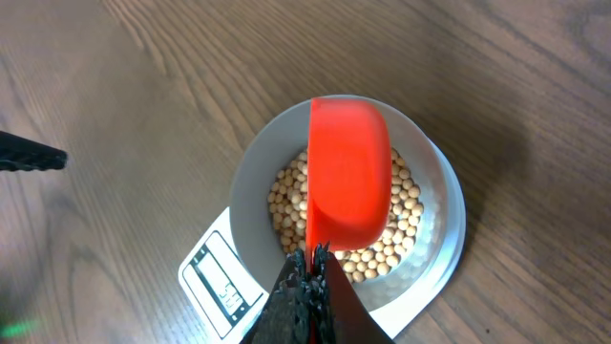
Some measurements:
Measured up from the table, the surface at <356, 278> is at 1.8 inches.
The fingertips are 5.8 inches off the table.
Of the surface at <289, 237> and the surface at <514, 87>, the surface at <514, 87> is lower.
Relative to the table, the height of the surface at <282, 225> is 2.0 inches.
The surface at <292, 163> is 2.0 inches above the table.
